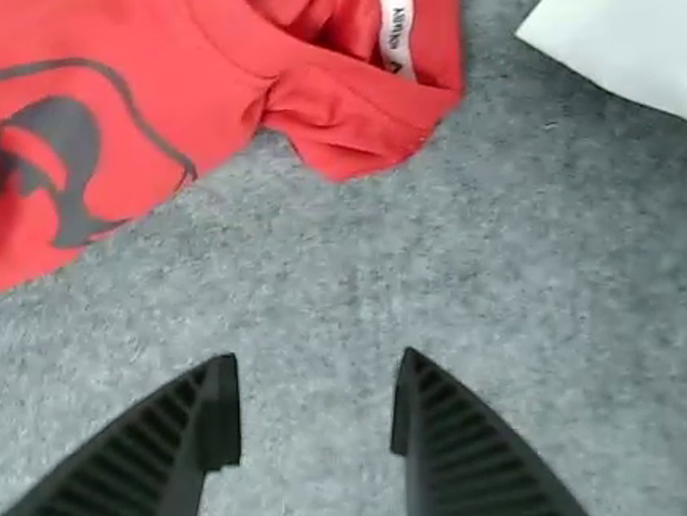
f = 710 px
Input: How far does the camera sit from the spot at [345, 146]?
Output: About 10.1in.
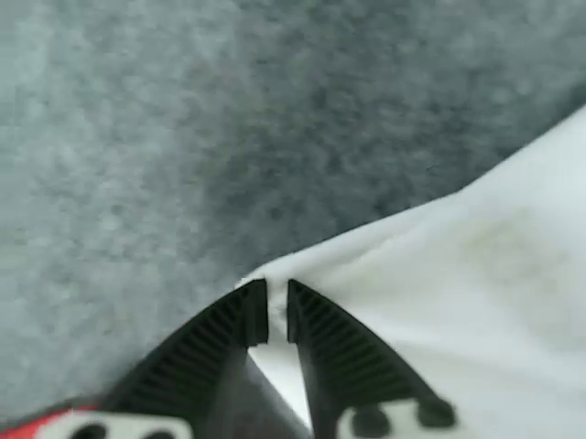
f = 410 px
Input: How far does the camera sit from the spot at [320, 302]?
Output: About 4.5in.
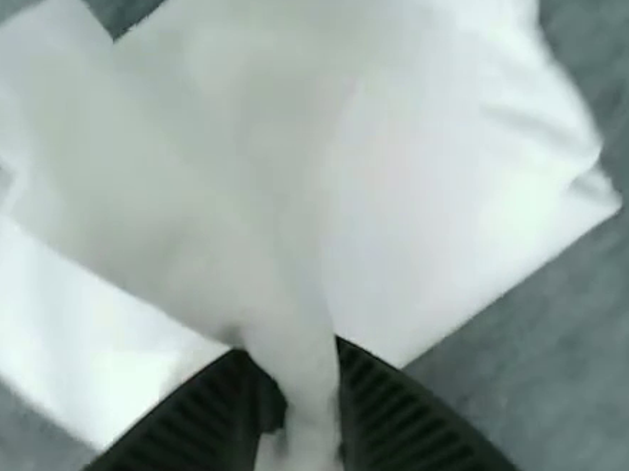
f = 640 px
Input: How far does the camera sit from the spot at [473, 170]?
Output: About 7.1in.
